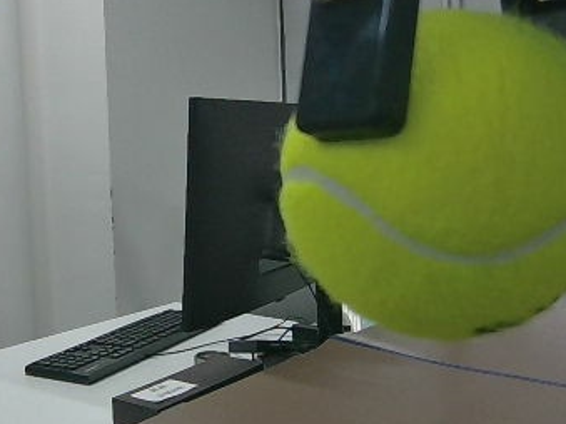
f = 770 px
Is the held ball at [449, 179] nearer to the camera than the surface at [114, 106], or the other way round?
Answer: held ball at [449, 179]
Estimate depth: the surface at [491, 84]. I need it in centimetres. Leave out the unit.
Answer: 16.3
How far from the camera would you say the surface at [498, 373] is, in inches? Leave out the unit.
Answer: 37.8
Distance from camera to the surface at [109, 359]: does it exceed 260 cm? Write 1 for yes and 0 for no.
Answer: 0
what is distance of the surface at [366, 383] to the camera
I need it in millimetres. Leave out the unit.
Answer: 922
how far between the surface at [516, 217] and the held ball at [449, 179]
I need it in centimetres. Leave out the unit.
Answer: 1.6
